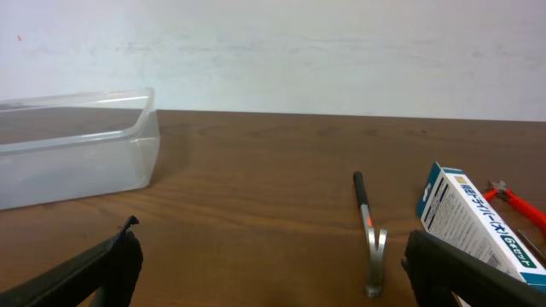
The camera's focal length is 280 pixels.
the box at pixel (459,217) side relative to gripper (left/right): right
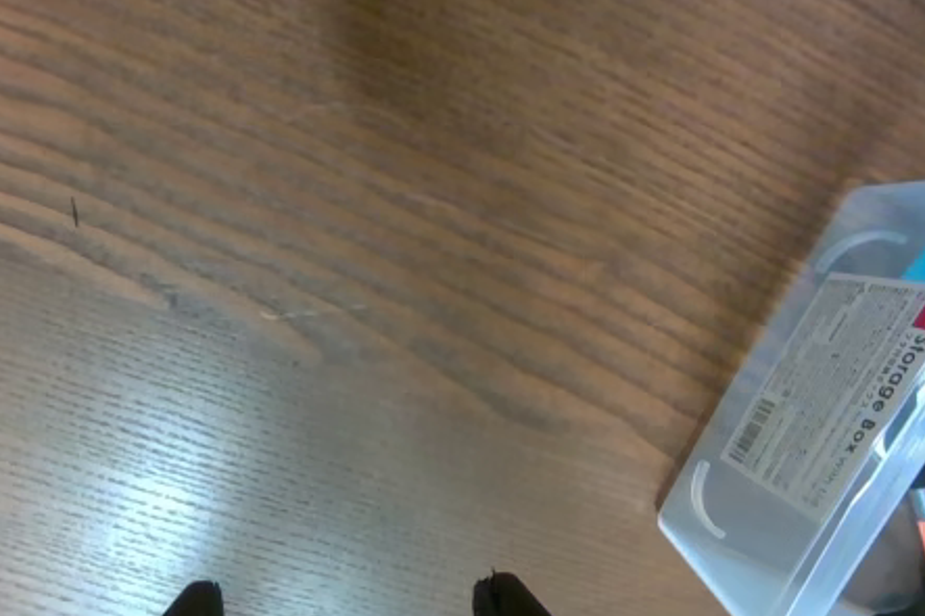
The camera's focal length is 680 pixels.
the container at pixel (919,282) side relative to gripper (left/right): right
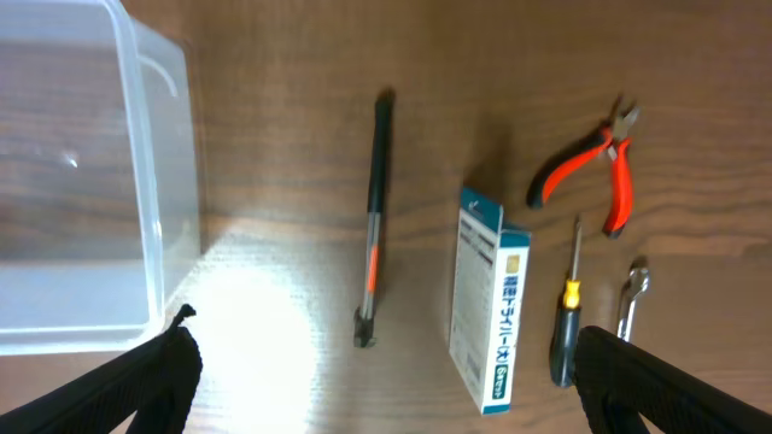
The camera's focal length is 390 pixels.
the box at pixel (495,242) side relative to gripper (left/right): right
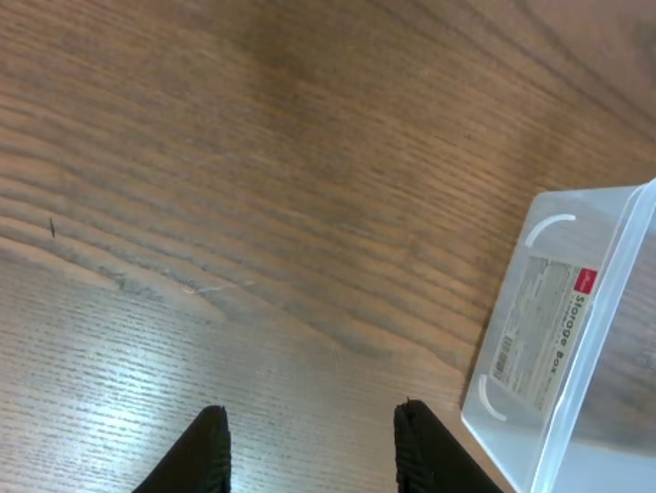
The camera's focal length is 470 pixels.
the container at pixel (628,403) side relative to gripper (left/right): right
